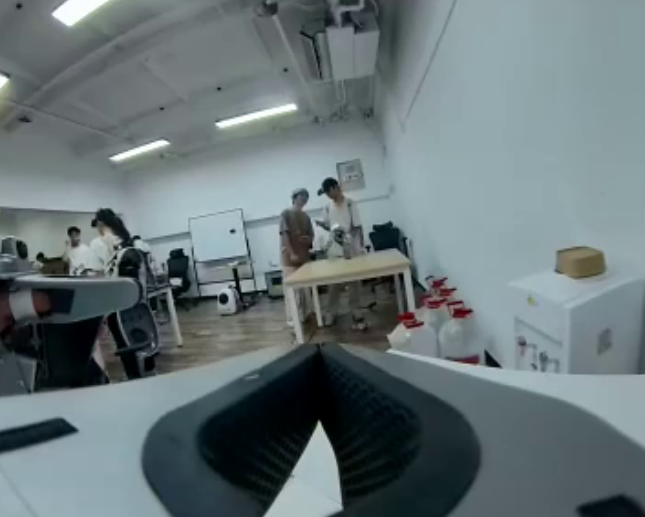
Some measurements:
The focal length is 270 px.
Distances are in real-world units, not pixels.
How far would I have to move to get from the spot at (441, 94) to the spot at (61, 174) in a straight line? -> About 20.1 feet.
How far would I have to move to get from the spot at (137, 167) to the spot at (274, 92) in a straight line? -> About 12.1 feet.
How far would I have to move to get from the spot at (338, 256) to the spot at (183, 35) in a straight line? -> About 9.7 feet.
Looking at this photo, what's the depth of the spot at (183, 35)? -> About 6.9 feet.
